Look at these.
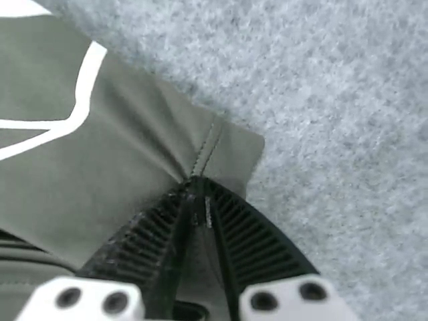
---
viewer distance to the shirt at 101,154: 4.8 inches
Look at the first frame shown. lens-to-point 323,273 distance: 5.7 inches
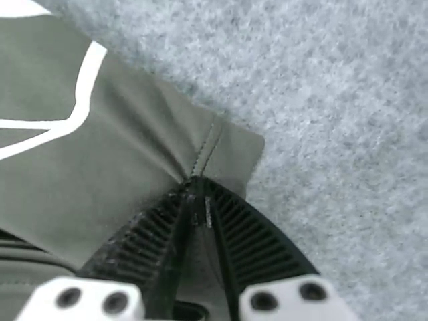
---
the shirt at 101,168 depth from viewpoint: 4.8 inches
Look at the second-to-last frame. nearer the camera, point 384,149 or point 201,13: point 201,13
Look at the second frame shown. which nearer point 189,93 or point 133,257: point 133,257
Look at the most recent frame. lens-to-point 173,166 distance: 4.9 inches
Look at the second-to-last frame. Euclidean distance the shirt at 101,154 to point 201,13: 2.6 inches
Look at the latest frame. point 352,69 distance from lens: 4.5 inches
